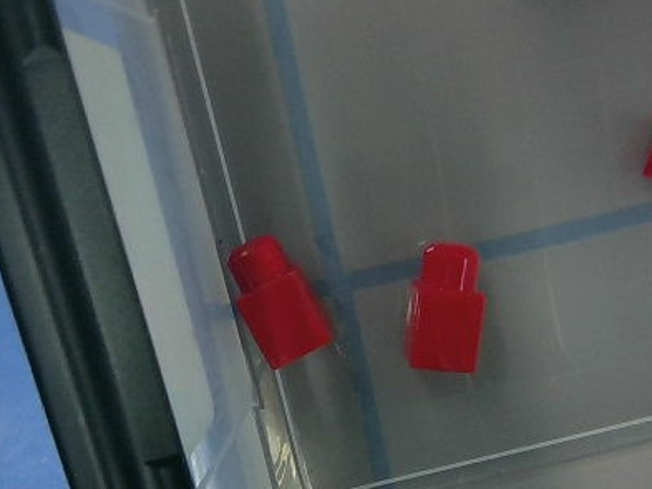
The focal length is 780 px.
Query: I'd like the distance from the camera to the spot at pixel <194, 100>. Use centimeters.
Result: 38.1 cm
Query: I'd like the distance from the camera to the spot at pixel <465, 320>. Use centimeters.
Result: 35.9 cm
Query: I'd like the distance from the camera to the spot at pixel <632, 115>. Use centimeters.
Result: 38.5 cm
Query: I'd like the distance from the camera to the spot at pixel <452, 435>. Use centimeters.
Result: 40.9 cm
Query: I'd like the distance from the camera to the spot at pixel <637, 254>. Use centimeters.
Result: 39.6 cm
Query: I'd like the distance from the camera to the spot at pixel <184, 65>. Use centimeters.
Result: 37.9 cm
